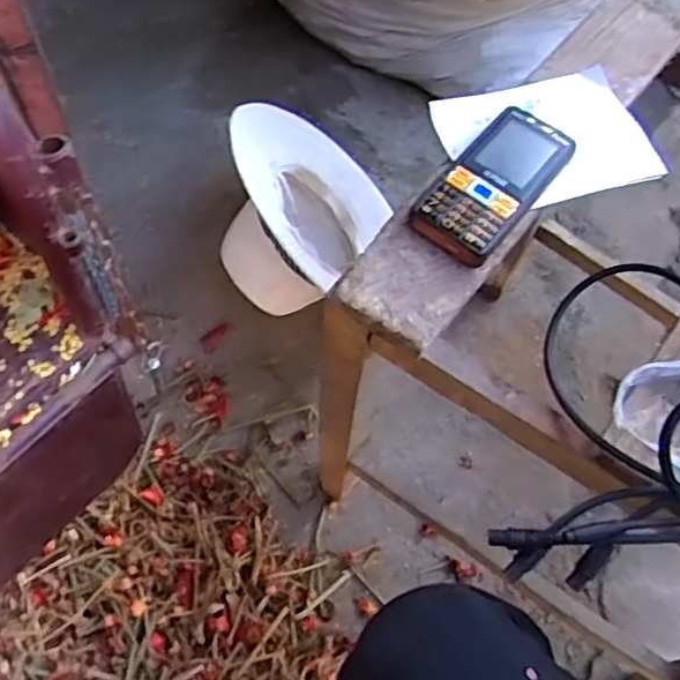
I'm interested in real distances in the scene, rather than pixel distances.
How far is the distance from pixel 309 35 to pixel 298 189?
0.365 m

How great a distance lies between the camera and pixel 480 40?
3.318 feet

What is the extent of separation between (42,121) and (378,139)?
23.83 inches

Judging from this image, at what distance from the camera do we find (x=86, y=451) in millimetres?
744

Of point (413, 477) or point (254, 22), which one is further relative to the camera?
point (254, 22)

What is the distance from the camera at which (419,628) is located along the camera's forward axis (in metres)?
0.365

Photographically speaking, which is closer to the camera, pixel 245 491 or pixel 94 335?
pixel 94 335

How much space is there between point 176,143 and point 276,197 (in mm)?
335

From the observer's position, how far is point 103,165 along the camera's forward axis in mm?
1032

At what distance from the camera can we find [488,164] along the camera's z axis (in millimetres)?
473

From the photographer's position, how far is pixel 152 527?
757 mm

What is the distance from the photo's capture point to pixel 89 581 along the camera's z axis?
678 millimetres

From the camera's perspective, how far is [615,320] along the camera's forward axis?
0.884 m

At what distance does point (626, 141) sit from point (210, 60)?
2.567 feet

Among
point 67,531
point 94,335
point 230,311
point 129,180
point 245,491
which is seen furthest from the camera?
point 129,180

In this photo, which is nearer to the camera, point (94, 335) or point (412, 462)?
point (94, 335)

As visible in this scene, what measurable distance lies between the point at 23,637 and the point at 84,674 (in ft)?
0.211

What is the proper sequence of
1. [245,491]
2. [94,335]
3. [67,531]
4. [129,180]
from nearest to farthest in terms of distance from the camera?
[94,335] < [67,531] < [245,491] < [129,180]

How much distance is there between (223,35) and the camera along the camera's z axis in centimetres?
109.4

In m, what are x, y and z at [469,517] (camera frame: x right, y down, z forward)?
(0.143, 0.196, 0.822)

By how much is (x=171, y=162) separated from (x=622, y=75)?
67.2 centimetres

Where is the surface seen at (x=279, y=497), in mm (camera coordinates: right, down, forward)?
(-68, 175, 815)

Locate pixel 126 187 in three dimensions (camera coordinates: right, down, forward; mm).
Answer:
(-312, -223, 1013)
